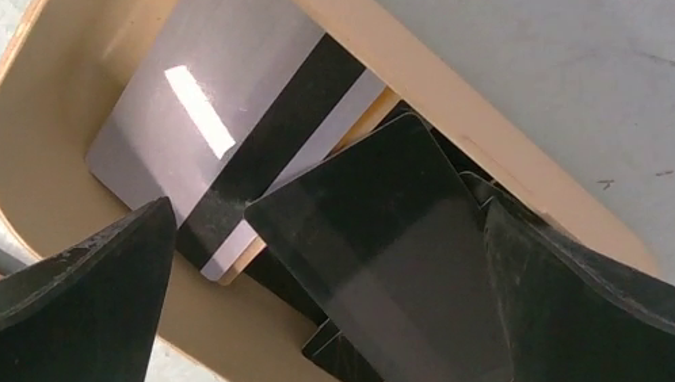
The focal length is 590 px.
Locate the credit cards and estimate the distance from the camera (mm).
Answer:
[293,167], 150 mm

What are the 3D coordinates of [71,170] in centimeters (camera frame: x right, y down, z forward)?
(-7.4, -0.6, 16.2)

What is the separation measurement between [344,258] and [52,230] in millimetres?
78

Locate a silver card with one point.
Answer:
(189,91)

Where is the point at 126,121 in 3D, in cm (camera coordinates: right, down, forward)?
(-5.8, -1.9, 15.8)

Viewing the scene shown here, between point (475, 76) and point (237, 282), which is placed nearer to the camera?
point (475, 76)

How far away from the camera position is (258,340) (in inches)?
7.16

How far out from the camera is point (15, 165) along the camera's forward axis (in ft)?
0.474

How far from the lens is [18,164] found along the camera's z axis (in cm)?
14.5

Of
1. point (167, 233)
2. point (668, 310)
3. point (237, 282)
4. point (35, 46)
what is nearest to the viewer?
point (668, 310)

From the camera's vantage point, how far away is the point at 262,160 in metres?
0.152

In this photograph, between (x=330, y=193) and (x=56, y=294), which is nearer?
(x=56, y=294)

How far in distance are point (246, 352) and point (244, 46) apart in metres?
0.091

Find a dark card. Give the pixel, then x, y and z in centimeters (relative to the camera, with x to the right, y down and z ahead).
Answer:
(385, 267), at (1.3, 2.0, 16.0)

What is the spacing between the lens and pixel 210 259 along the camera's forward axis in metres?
0.171

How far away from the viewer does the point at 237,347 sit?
0.175 meters

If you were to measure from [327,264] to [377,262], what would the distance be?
1.4cm

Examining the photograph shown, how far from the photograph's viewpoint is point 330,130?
14.4cm

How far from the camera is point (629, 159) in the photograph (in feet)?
0.530

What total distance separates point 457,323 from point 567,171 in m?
0.053
